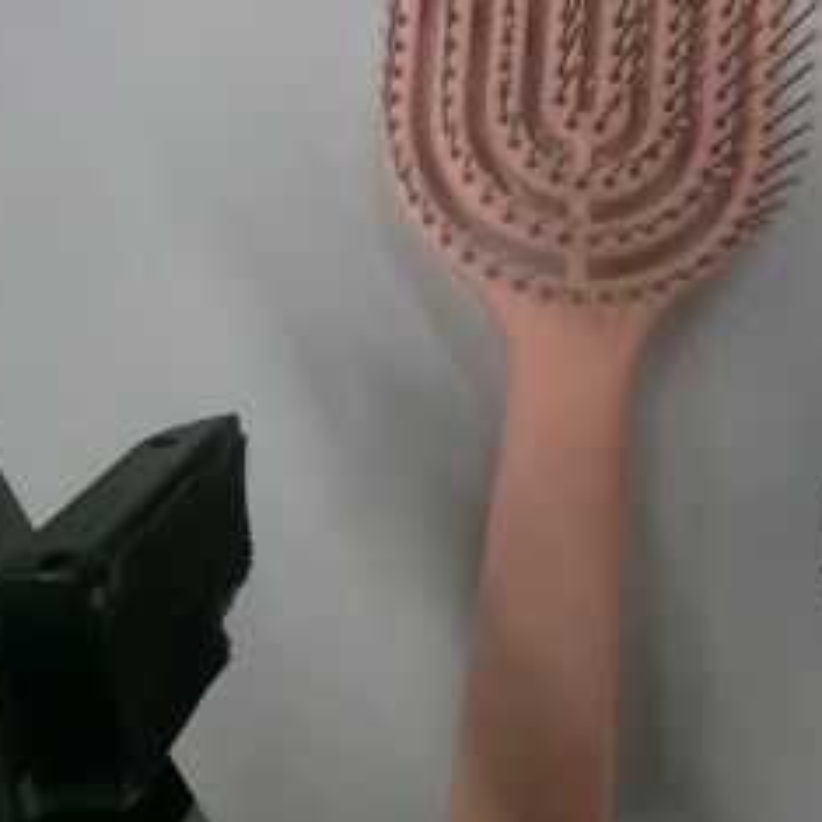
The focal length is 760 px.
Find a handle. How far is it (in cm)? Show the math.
Location: (561, 578)
Edge pixels: (482, 563), (622, 573)
Apparent size = √((622 - 482)² + (573 - 563)²) = 140 px
Real size ≈ 2.4 cm
Depth = focal length · real size / apparent size = 760 · 2.4 / 140 = 13.0 cm
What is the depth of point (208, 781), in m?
0.154
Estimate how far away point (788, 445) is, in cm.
14.7
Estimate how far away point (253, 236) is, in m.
0.145
